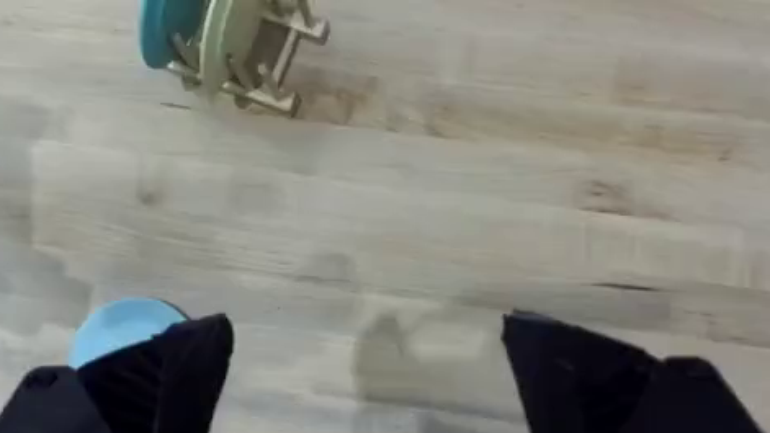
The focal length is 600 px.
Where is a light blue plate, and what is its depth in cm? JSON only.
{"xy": [133, 319], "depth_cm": 50.4}
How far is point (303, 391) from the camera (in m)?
0.497
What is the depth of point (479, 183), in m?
0.499
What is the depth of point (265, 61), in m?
0.510
